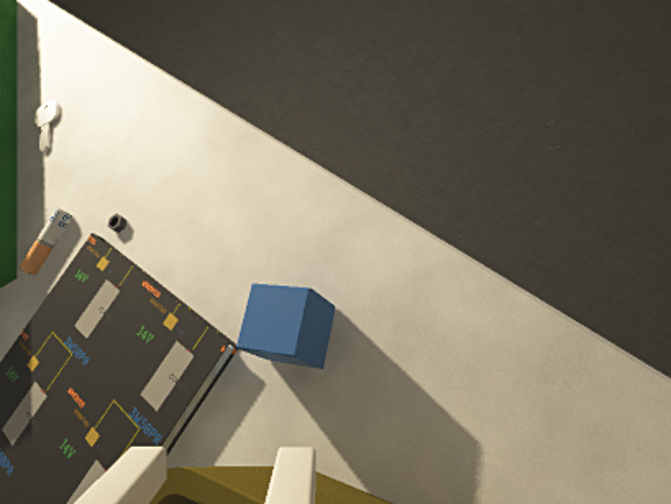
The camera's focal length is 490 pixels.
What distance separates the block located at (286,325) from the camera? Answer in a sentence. The estimated depth of the block located at (286,325) from the camera is 19.2 centimeters.
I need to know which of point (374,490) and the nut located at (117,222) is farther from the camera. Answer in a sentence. Seen from the camera, of point (374,490) and the nut located at (117,222) the further one is the nut located at (117,222).
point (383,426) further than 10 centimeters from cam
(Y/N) Y
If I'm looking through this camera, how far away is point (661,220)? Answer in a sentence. The distance from the camera to point (661,220) comes out to 78.4 centimeters.
